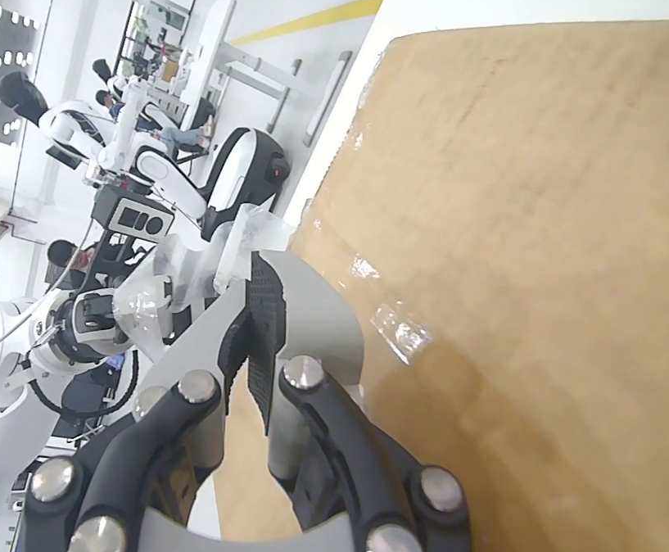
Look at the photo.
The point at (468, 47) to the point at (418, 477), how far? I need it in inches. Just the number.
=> 4.9
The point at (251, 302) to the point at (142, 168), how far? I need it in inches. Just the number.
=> 81.8
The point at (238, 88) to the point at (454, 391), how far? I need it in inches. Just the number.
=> 154.3
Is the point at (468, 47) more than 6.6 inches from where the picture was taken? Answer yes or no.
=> no
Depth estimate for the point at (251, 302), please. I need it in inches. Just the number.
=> 4.5
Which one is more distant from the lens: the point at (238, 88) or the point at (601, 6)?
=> point at (238, 88)
